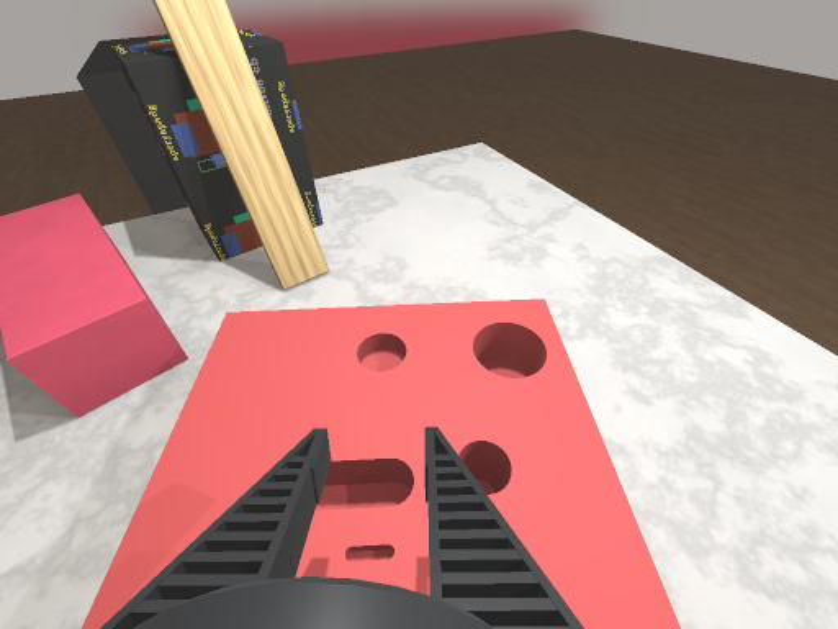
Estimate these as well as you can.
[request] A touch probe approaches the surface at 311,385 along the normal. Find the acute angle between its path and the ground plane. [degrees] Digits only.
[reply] 90
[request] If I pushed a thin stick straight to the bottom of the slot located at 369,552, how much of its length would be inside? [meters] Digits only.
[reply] 0.007
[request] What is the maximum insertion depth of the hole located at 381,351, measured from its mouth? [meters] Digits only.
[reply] 0.014
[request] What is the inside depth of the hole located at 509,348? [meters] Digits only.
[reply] 0.037
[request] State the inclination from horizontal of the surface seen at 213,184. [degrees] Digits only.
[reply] 90
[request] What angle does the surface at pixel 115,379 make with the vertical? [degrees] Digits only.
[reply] 0
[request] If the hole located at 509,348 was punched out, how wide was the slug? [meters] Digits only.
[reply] 0.042
